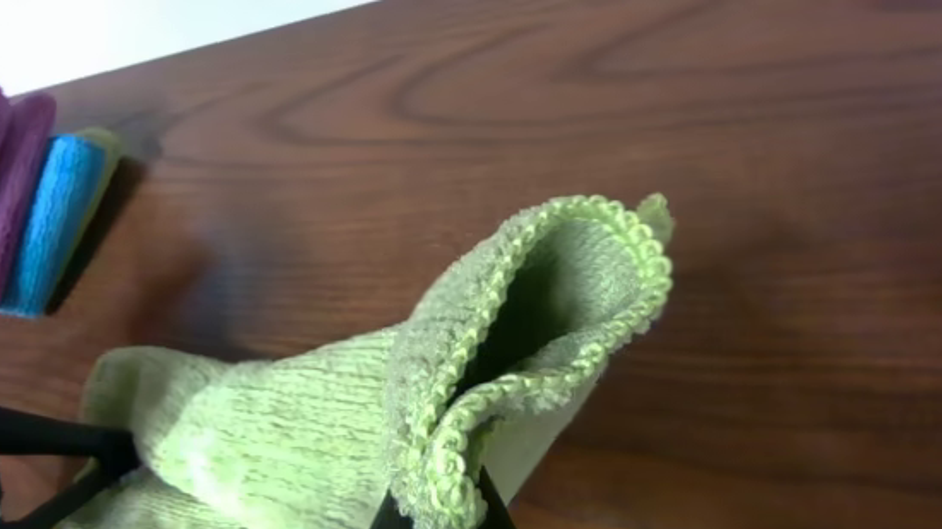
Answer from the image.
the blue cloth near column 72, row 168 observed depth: 0.345 m
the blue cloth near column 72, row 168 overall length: 0.115 m
